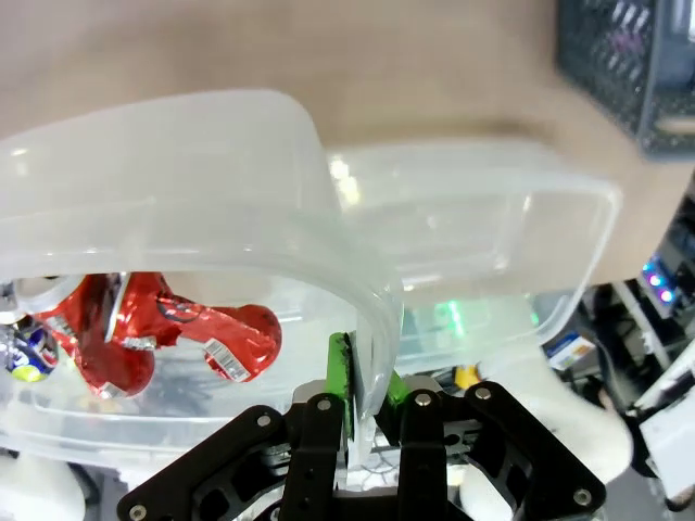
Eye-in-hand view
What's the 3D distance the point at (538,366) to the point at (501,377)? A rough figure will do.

6 centimetres

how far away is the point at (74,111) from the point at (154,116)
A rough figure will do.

8 centimetres

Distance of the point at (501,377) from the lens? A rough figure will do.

54 centimetres

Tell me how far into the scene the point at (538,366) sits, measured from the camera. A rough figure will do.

53 centimetres

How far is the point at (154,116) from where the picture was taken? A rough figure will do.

26 centimetres

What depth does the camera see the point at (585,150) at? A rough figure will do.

34 centimetres

